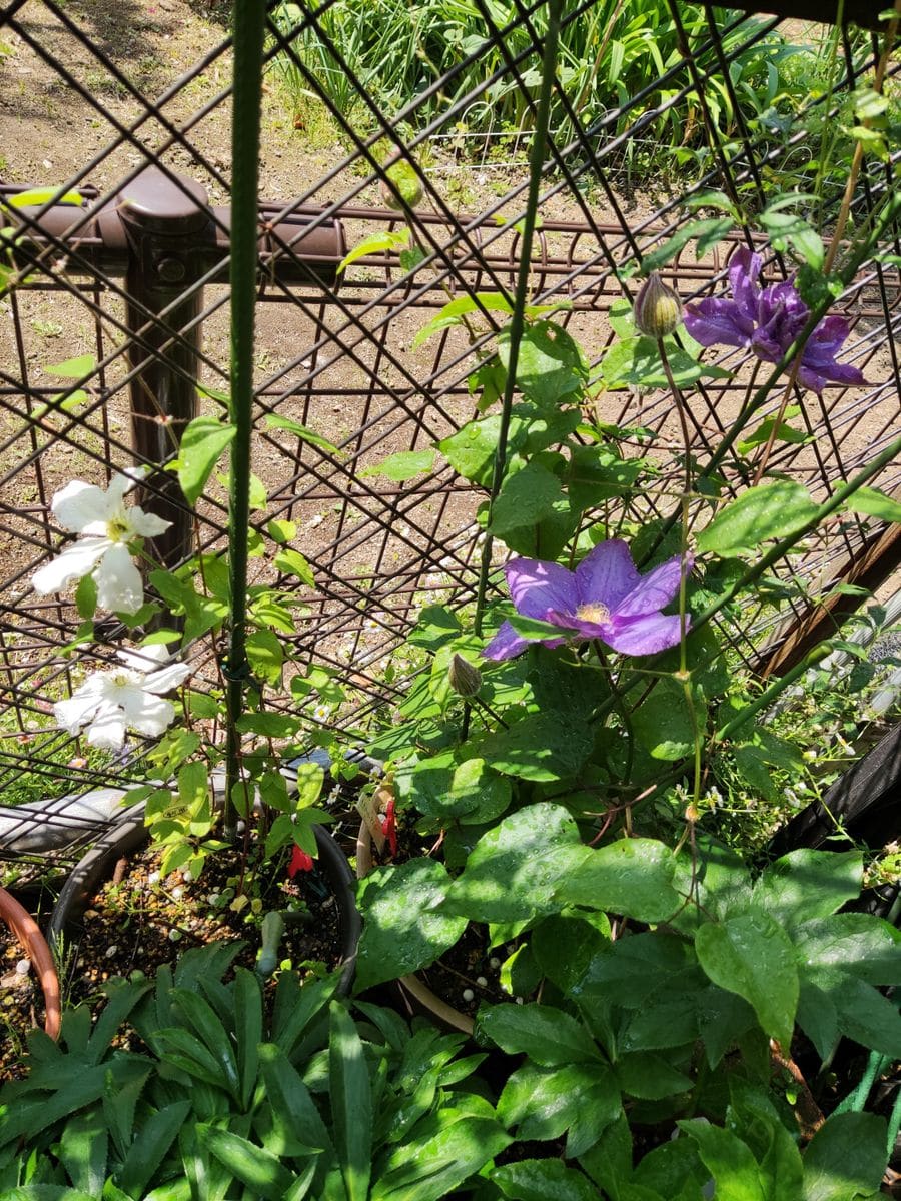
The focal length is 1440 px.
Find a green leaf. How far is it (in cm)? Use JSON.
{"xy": [753, 967], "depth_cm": 91.8}
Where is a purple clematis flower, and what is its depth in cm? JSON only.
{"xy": [595, 601], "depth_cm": 106.2}
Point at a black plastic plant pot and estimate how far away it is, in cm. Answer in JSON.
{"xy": [138, 839], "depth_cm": 137.9}
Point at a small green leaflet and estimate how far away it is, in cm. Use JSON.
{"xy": [462, 311], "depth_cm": 102.7}
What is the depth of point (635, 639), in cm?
99.8
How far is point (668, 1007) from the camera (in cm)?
103.3
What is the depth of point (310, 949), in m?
1.335
